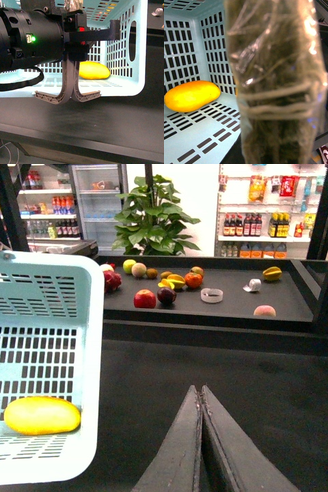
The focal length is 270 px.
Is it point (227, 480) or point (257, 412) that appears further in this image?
point (257, 412)

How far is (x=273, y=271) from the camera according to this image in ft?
4.36

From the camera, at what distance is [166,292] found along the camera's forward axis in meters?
1.14

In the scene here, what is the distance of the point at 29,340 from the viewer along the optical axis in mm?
515

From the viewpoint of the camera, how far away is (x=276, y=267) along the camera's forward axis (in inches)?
53.23

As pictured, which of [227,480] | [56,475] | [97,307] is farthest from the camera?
[97,307]

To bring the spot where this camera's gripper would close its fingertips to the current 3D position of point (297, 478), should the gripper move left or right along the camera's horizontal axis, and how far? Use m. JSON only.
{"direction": "right", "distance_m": 0.246}

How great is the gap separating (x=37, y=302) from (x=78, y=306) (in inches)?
2.55

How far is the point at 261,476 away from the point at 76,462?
30.1 cm

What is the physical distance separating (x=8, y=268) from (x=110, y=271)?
963 mm

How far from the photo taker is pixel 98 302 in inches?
14.14

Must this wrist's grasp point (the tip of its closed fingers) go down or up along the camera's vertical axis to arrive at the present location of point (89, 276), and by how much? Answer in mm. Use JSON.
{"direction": "up", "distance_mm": 95}

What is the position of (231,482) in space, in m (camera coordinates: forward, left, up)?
(0.061, -0.015, -0.035)

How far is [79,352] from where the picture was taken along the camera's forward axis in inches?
20.42

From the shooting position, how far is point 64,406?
1.433ft

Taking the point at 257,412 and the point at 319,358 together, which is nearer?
the point at 257,412

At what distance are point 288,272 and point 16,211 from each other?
1.27 meters

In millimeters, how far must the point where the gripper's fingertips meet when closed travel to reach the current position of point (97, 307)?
279

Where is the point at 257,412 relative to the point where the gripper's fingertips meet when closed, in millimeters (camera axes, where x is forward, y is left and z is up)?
(552, -217, -181)

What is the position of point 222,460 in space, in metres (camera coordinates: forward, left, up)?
(0.067, -0.015, -0.033)

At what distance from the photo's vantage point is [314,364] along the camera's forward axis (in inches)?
31.25

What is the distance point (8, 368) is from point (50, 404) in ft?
0.40

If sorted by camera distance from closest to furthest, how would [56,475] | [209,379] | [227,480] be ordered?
[227,480] → [56,475] → [209,379]

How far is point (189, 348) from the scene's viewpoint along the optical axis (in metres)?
0.89

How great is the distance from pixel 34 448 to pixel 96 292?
22.3 cm

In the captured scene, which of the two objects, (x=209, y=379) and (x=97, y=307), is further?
(x=209, y=379)

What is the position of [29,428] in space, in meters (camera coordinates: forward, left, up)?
(0.414, 0.206, -0.153)
